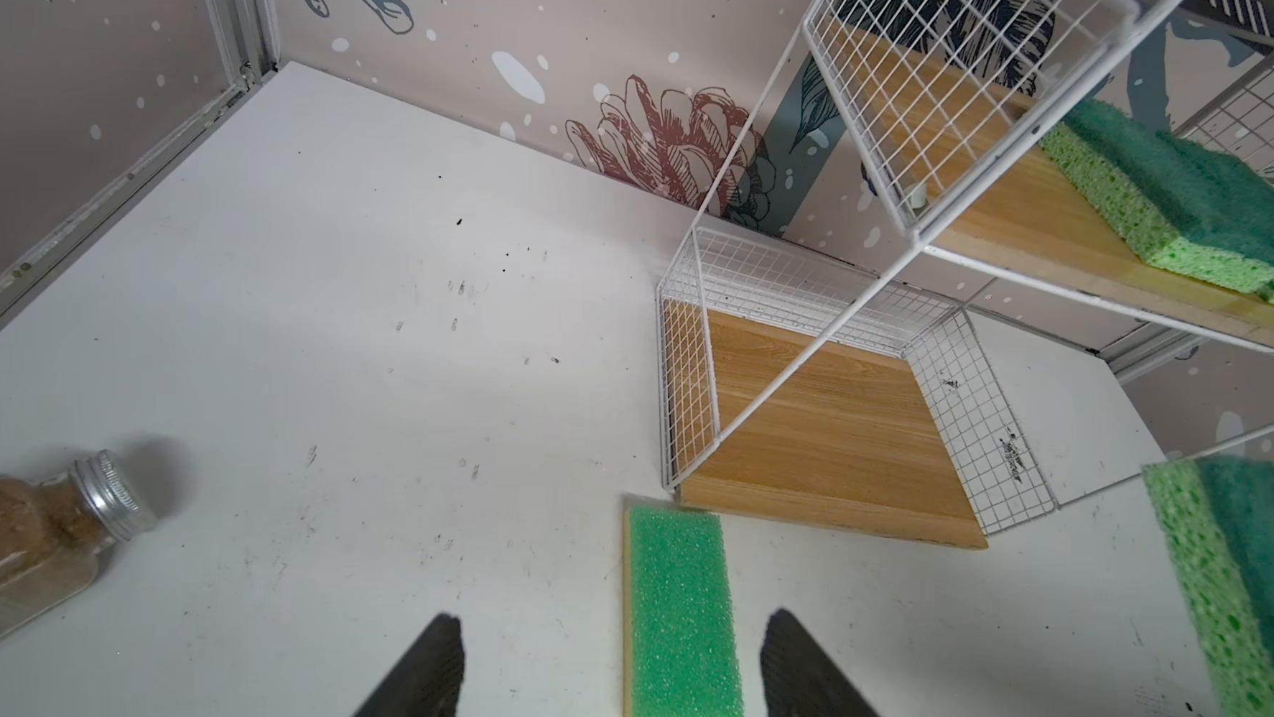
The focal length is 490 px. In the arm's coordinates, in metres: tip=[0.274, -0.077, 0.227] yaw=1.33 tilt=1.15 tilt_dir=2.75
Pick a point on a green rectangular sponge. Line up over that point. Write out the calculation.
Green rectangular sponge: pixel (681, 681)
Going straight down, the gripper lands at: (474, 715)
Error right in the image ≈ 0.112 m
Error up in the image ≈ 0.014 m
Image right, in the arm's axes = (cos(yaw), sin(yaw)) = (cos(1.33), sin(1.33)) = (0.238, 0.971)
Image up, in the arm's axes = (-sin(yaw), cos(yaw)) = (-0.971, 0.238)
Move = error right * image right + error up * image up = 0.112 * (0.238, 0.971) + 0.014 * (-0.971, 0.238) = (0.013, 0.112) m
Goal = tip + move = (0.274, -0.077) + (0.013, 0.112) = (0.287, 0.035) m
Distance to move = sqrt(0.013^2 + 0.112^2) = 0.113 m
Lined up before the move (within 0.02 m)? 0.113 >= 0.02, so no
